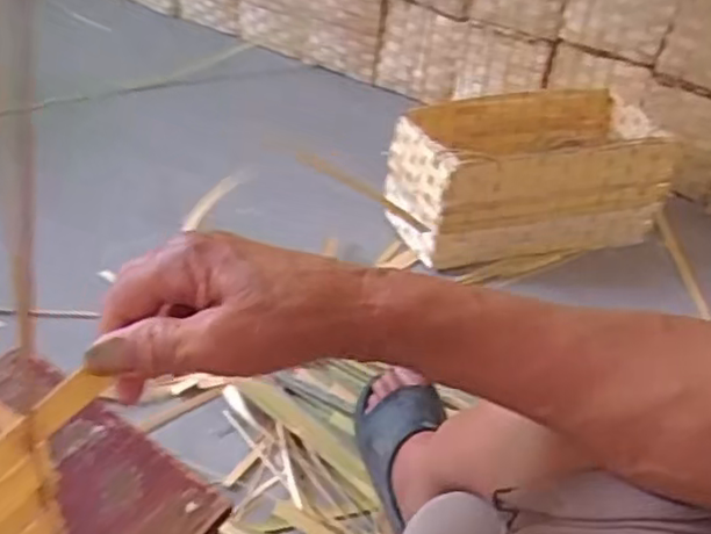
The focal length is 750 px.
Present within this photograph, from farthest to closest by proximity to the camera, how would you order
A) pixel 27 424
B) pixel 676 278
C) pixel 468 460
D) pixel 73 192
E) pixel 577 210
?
pixel 73 192, pixel 676 278, pixel 577 210, pixel 468 460, pixel 27 424

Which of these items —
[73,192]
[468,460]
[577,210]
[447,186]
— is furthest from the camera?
[73,192]

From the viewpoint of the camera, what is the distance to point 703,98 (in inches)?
50.90

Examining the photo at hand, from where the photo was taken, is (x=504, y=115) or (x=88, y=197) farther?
(x=88, y=197)

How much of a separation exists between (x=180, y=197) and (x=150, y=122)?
0.532 feet

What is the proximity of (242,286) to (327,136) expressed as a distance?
134.5cm

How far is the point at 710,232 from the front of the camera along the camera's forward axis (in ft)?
4.424

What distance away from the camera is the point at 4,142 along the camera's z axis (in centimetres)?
148.2

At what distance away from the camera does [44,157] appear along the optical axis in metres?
1.483

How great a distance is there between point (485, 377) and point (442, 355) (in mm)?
21

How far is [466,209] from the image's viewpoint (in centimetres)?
114.4

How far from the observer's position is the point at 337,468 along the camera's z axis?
36.04 inches

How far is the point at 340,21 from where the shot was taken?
165.2 cm

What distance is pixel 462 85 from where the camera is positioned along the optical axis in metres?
1.564

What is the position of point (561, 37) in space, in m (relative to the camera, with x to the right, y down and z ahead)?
(0.368, -0.410, 1.345)

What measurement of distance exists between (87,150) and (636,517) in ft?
4.526

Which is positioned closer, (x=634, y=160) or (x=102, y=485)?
(x=102, y=485)

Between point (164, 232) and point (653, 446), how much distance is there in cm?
131.6

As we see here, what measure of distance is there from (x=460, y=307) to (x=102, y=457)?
29.8 centimetres

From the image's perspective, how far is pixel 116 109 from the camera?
1.502 metres

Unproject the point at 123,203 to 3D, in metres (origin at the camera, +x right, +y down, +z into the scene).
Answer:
(-0.462, -0.126, 1.503)

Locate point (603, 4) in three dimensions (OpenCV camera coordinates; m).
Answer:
(0.416, -0.442, 1.265)

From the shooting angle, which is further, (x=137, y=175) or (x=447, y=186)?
(x=137, y=175)
